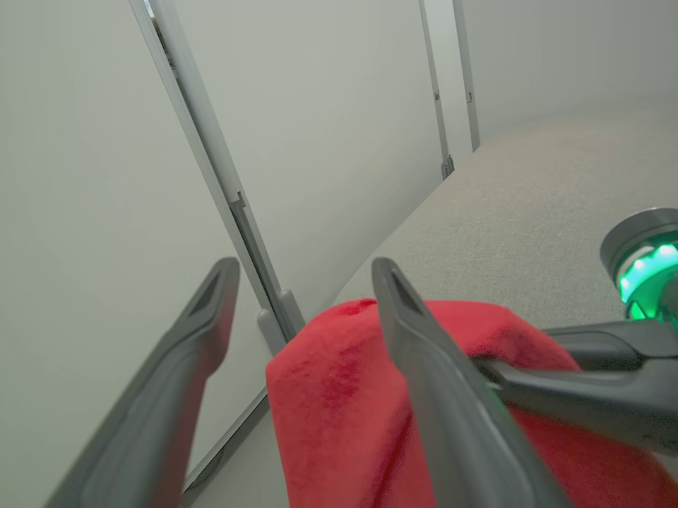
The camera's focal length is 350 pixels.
Input: Is the camera more than 90 cm away from the point at [518, 297]?
(1) No
(2) Yes
Output: 1
Input: Please report the distance between the lens and the point at [581, 450].
(1) 54.7 cm
(2) 19.3 cm
(3) 32.5 cm
(4) 11.5 cm
Output: 4
Input: How long would a straight line from the point at [229, 99] to the point at [8, 310] be?
(1) 51.0 cm
(2) 78.3 cm
(3) 120.1 cm
Output: 1
Input: Pick the nearer of the point at [8, 310] and the point at [419, 185].
(1) the point at [8, 310]
(2) the point at [419, 185]
Output: 1
Input: How far off is the point at [332, 340] from whoever took this picture?
(1) 11.1 cm
(2) 33.7 cm
(3) 23.2 cm
(4) 16.0 cm
Output: 4
Input: Could you work out the distance between the point at [518, 297] and the point at [419, 185]?
(1) 59.7 cm
(2) 35.0 cm
(3) 101.6 cm
Output: 3
Input: Identify whichever of the point at [229, 99] and the point at [438, 283] lies farther from the camera.
(1) the point at [438, 283]
(2) the point at [229, 99]
Output: 2
Input: how far is the point at [438, 283] from the point at [581, 450] in real life
(1) 21.5 cm
(2) 37.1 cm
Output: 2
